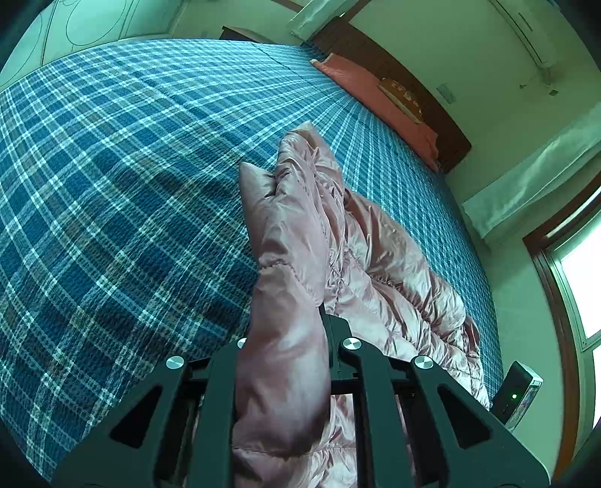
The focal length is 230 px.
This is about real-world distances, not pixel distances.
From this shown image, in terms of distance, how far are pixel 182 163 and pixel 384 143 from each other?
0.750 metres

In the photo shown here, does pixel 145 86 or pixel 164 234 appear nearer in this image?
pixel 164 234

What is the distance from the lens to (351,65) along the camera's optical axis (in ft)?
3.643

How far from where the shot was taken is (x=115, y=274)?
0.119m

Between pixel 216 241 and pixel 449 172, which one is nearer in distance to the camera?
pixel 216 241

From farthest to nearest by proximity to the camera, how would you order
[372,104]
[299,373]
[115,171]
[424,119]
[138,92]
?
[424,119]
[372,104]
[138,92]
[115,171]
[299,373]

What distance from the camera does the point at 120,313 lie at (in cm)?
11.1

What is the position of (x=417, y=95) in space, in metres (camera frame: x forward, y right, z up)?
(1.286, 0.864, 1.085)

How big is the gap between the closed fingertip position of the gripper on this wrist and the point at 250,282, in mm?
65

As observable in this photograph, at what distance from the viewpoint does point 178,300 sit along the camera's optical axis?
5.56 inches

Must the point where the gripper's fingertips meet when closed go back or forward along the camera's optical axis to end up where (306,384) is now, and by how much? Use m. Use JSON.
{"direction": "back", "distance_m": 0.071}

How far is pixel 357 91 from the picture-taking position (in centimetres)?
103.9

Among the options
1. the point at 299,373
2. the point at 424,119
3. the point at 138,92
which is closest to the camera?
the point at 299,373

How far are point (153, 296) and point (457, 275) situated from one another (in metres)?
0.695

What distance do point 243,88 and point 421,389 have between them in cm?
46.8

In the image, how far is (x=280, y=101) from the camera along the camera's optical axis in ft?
1.348

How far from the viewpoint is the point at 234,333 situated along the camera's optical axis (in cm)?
15.3

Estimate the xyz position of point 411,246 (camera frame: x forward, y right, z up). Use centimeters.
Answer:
(26.3, 13.7, -0.4)

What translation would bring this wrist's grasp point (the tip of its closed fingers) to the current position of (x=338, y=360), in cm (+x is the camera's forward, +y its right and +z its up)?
(-5.5, 1.4, -0.7)

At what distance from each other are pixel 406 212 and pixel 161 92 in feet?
1.747

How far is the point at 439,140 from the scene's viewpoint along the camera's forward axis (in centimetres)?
145.6

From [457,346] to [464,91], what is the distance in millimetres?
1920

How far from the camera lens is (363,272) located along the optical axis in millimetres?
211

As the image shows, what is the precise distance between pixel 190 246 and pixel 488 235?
1189 mm

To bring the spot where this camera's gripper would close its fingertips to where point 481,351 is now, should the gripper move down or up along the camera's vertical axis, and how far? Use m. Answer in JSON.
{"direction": "down", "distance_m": 0.265}

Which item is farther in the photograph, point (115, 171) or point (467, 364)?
point (467, 364)

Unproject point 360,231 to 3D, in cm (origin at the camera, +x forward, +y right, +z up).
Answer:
(23.4, 6.2, 1.3)
